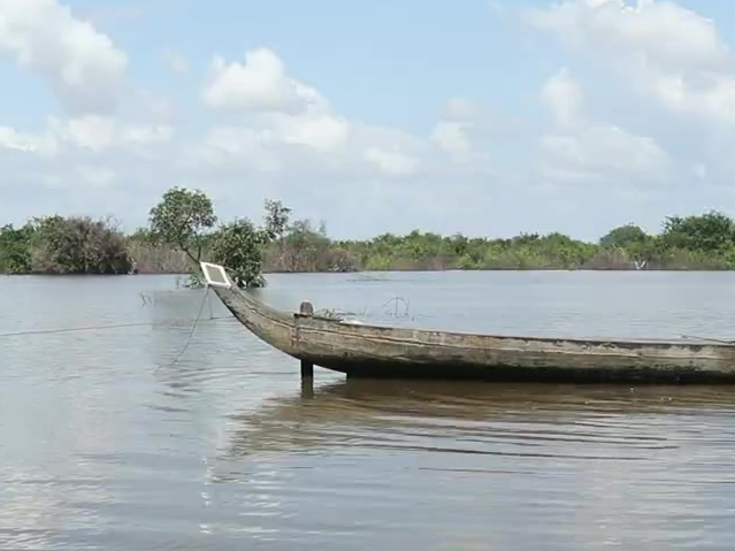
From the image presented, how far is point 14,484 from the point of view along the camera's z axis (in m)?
7.12

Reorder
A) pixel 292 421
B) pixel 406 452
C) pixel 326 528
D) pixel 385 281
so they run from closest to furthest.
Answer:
pixel 326 528
pixel 406 452
pixel 292 421
pixel 385 281

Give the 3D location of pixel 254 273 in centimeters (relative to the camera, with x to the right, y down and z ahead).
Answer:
(-356, -7, 3776)

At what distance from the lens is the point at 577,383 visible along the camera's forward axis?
11.8 meters

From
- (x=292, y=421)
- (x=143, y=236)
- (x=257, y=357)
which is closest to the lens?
(x=292, y=421)

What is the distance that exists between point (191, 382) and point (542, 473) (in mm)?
7025

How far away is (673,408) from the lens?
10307mm

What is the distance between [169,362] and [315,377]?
3.29 metres

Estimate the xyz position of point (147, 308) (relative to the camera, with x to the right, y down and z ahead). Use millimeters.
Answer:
(-5777, 881, 31394)

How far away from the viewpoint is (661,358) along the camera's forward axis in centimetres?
1144

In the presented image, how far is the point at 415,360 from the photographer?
11854 mm

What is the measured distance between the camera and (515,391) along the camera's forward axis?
11490 mm

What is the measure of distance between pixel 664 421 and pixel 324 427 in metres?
2.71

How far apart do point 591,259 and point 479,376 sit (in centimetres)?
6435

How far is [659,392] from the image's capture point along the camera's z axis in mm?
11388

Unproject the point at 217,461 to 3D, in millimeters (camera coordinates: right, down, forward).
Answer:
(-999, 1246, 7958)

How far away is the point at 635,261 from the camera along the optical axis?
7092cm

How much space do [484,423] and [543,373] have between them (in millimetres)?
2313

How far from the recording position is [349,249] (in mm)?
71312

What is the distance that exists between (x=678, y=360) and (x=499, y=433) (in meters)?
3.17

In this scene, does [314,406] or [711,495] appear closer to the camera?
[711,495]

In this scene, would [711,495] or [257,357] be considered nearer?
[711,495]
